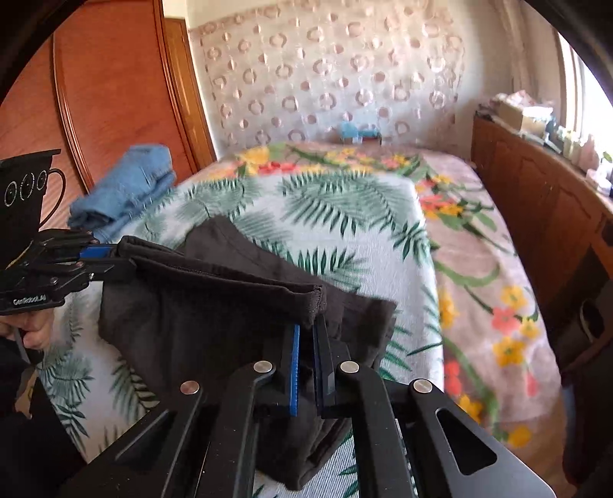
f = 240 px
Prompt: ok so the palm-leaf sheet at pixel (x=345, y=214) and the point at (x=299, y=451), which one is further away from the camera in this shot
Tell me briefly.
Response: The palm-leaf sheet at pixel (x=345, y=214), by depth.

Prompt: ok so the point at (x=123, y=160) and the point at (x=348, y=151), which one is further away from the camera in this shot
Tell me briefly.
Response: The point at (x=348, y=151), by depth.

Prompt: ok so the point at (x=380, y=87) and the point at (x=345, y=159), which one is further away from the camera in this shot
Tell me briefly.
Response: The point at (x=380, y=87), by depth.

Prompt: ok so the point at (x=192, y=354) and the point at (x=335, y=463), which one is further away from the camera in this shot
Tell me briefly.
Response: The point at (x=192, y=354), by depth.

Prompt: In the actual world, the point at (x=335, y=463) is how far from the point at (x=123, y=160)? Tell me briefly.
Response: I'd say 60.9cm.

